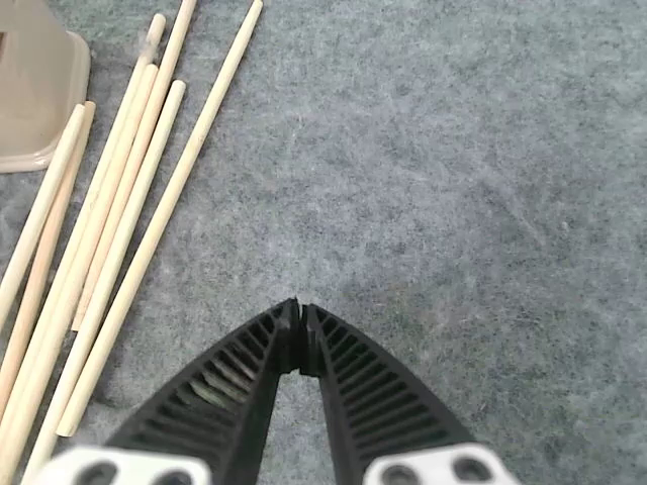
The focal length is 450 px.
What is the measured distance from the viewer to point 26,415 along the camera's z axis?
0.153 m

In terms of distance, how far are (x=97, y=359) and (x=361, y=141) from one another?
12.7cm

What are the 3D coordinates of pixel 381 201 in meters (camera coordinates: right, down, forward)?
(0.019, -0.016, 0.178)

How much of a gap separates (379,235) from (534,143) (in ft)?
0.237

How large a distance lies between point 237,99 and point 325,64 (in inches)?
1.64

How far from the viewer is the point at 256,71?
202 millimetres

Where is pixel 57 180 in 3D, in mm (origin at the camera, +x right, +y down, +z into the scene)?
(-109, -25, 181)

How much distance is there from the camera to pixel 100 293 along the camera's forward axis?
0.167 m

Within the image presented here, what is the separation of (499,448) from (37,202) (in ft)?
0.620

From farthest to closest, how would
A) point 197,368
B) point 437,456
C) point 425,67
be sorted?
1. point 425,67
2. point 197,368
3. point 437,456

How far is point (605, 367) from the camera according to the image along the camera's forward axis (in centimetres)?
15.2

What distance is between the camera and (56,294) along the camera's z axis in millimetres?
168

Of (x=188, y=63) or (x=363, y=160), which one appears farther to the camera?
(x=188, y=63)

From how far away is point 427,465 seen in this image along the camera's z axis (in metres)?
0.073

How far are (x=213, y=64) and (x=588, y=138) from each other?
161 millimetres

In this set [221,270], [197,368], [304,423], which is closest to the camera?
[197,368]

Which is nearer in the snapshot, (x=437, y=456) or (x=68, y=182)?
(x=437, y=456)

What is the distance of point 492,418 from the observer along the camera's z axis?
149mm

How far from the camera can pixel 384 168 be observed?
18.3cm

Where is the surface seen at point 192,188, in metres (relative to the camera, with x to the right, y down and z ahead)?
(-0.057, -0.022, 0.185)

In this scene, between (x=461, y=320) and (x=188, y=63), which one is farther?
(x=188, y=63)

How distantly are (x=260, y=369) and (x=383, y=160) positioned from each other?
11.0cm

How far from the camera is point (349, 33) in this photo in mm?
206
